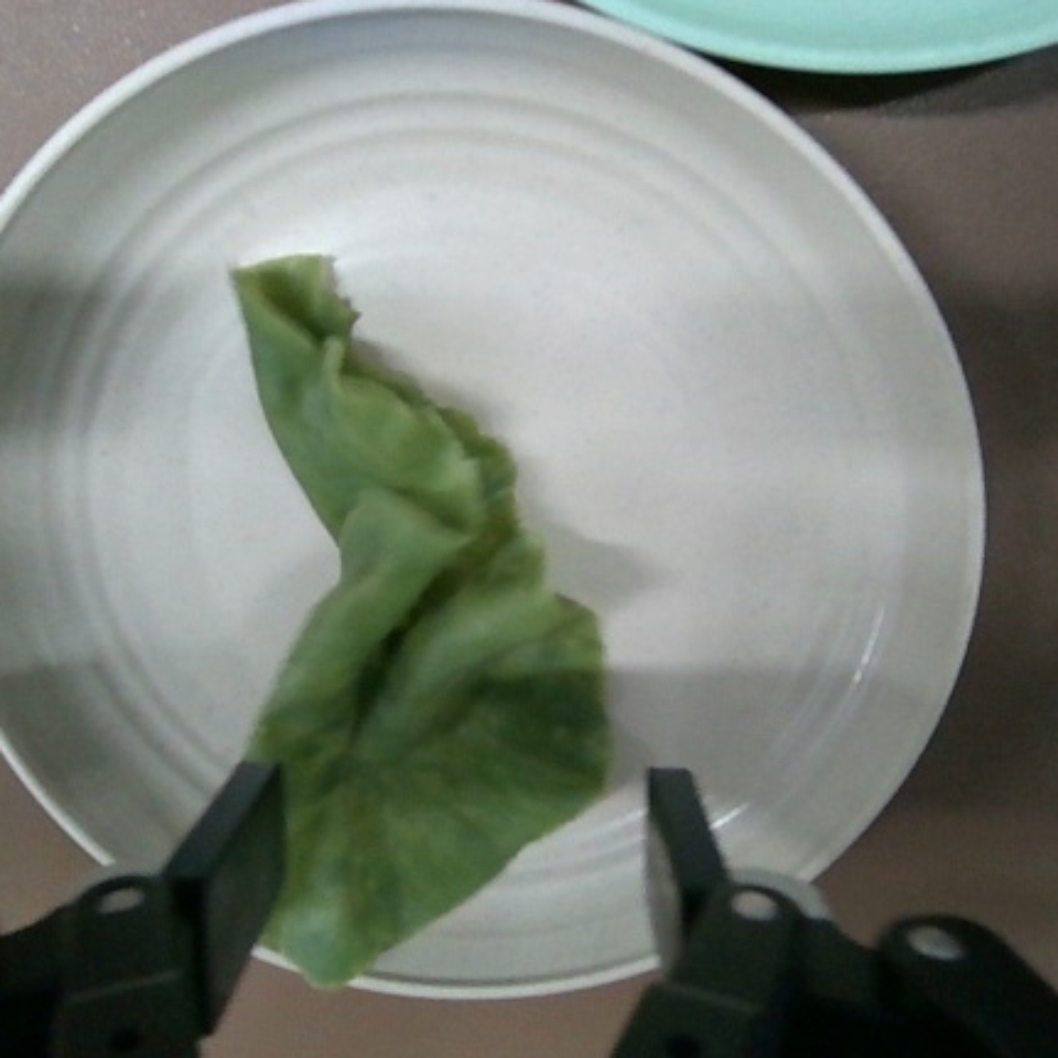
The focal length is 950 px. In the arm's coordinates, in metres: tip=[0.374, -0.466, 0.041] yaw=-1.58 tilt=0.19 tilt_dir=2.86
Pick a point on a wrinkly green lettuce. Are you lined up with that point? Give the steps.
Wrinkly green lettuce: at (430, 720)
Spot straight below the gripper: (477, 761)
Error right in the image ≈ -0.008 m
Error up in the image ≈ 0.011 m
Image right, in the arm's axes = (cos(yaw), sin(yaw)) = (cos(-1.58), sin(-1.58)) = (-0.009, -1.000)
Image up, in the arm's axes = (-sin(yaw), cos(yaw)) = (1.000, -0.009)
Move = error right × image right + error up × image up = -0.008 × (-0.009, -1.000) + 0.011 × (1.000, -0.009) = (0.011, 0.008) m
Goal = tip + move = (0.374, -0.466) + (0.011, 0.008) = (0.385, -0.458) m
Distance to move = √(0.011² + 0.008²) = 0.014 m
Lined up (within 0.02 m)? 0.014 < 0.02, so yes
